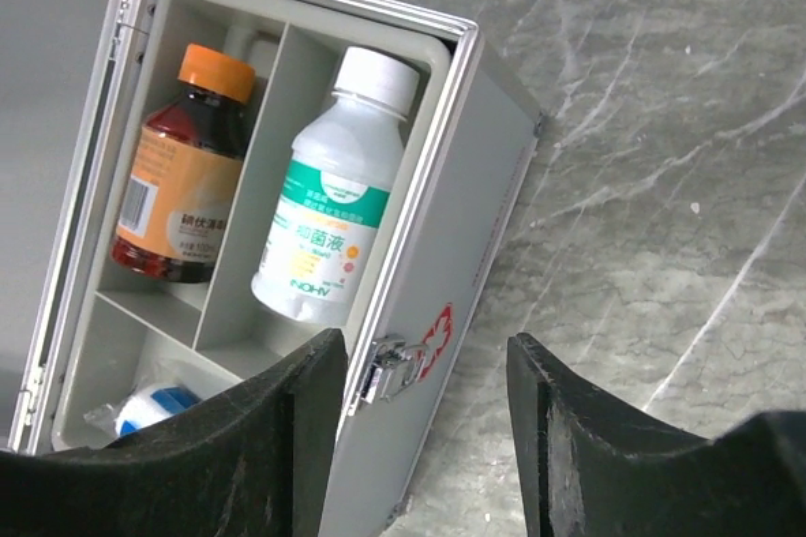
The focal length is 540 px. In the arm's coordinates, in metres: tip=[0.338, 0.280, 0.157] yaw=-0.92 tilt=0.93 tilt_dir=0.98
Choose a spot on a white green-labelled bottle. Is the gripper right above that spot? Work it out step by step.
White green-labelled bottle: pixel (347, 156)
Where the gripper would land: (550, 302)
Offset right in the picture ≈ -0.046 m
Offset up in the picture ≈ 0.057 m
Picture right, in the arm's axes = (cos(yaw), sin(yaw)) = (cos(-0.92), sin(-0.92)) = (0.606, -0.796)
Picture up, in the arm's axes = (-sin(yaw), cos(yaw)) = (0.796, 0.606)
Move = offset right * picture right + offset up * picture up = -0.046 * (0.606, -0.796) + 0.057 * (0.796, 0.606) = (0.017, 0.071) m
Target = tip + move = (0.338, 0.280) + (0.017, 0.071) = (0.355, 0.351) m
Length of the move = sqrt(0.017^2 + 0.071^2) = 0.073 m
Lined up (within 0.02 m)? 0.073 >= 0.02, so no
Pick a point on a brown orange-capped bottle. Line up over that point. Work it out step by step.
Brown orange-capped bottle: pixel (183, 180)
Where the gripper would land: (550, 302)
Offset right in the picture ≈ -0.126 m
Offset up in the picture ≈ 0.054 m
Picture right, in the arm's axes = (cos(yaw), sin(yaw)) = (cos(-0.92), sin(-0.92)) = (0.606, -0.796)
Picture up, in the arm's axes = (-sin(yaw), cos(yaw)) = (0.796, 0.606)
Move = offset right * picture right + offset up * picture up = -0.126 * (0.606, -0.796) + 0.054 * (0.796, 0.606) = (-0.033, 0.133) m
Target = tip + move = (0.338, 0.280) + (-0.033, 0.133) = (0.305, 0.413) m
Length of the move = sqrt((-0.033)^2 + 0.133^2) = 0.137 m
Lined up before the move (within 0.02 m)? 0.137 >= 0.02, so no
